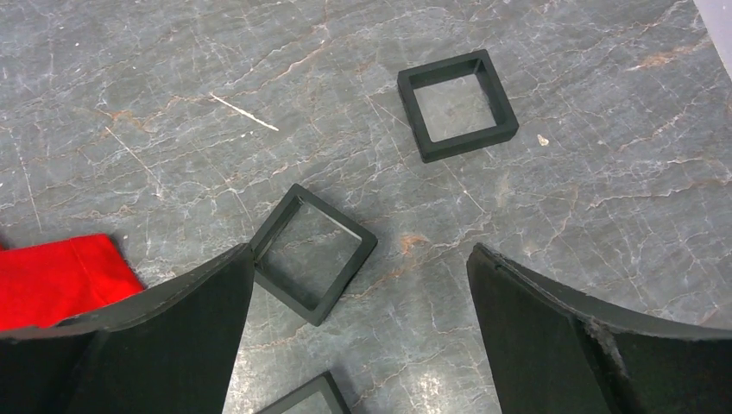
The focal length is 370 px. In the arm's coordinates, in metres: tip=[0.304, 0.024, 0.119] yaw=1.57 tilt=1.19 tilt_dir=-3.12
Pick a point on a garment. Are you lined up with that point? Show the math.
Garment: at (53, 280)
Where the gripper would land, going straight down: (373, 280)
Offset right in the image ≈ -0.213 m
Offset up in the image ≈ -0.002 m
Image right, in the arm's axes = (cos(yaw), sin(yaw)) = (cos(1.57), sin(1.57)) = (0.001, 1.000)
Image up, in the arm's axes = (-sin(yaw), cos(yaw)) = (-1.000, 0.001)
Move = offset right · image right + offset up · image up = -0.213 · (0.001, 1.000) + (-0.002) · (-1.000, 0.001) = (0.002, -0.213) m
New position = tip + move = (0.304, 0.024) + (0.002, -0.213) = (0.306, -0.189) m
Distance to move = √(0.002² + (-0.213)²) = 0.213 m
Lined up (within 0.02 m)? 0.213 ≥ 0.02, so no
